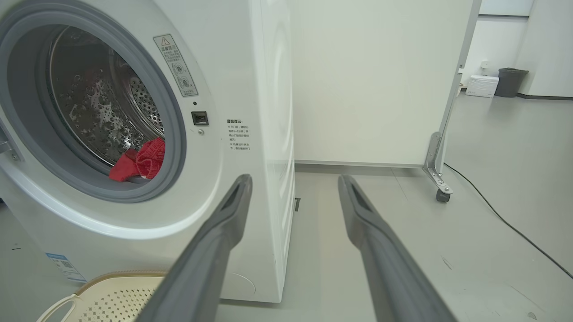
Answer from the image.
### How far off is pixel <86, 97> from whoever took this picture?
60.4 centimetres

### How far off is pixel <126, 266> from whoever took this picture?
48.4 centimetres

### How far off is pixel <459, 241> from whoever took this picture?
68.5 centimetres

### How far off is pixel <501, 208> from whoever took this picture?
81.7 centimetres

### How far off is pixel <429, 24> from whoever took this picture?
78.3 centimetres

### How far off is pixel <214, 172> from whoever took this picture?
36.4 centimetres

